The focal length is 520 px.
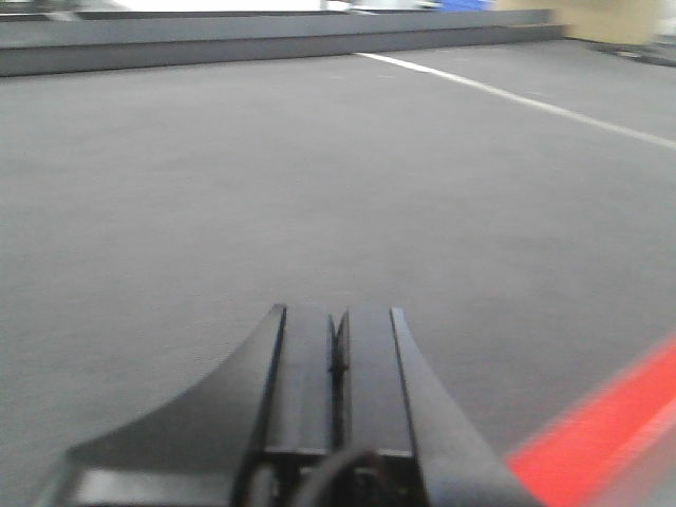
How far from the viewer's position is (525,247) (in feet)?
1.45

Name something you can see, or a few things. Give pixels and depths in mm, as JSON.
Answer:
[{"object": "belt", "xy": [265, 180], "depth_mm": 527}]

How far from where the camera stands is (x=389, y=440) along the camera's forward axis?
0.08m

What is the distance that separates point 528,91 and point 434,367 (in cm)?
80.3

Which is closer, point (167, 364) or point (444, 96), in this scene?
point (167, 364)

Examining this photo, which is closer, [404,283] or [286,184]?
[404,283]

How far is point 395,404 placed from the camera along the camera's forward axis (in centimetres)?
9.0

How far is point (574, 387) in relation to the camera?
301 millimetres

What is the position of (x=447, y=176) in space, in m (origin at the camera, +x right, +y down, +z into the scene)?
(0.133, -0.059, 0.575)

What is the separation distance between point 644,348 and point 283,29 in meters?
0.95

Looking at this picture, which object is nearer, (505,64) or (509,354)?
(509,354)

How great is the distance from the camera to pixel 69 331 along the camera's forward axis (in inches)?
12.53

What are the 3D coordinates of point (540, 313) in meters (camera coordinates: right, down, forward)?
(0.146, 0.057, 0.359)

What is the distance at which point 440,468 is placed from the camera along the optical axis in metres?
0.07

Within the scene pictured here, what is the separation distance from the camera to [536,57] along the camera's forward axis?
1.30 m

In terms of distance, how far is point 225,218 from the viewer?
45.1cm

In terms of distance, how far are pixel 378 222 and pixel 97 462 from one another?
0.41 metres

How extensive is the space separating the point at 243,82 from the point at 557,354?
0.71 metres
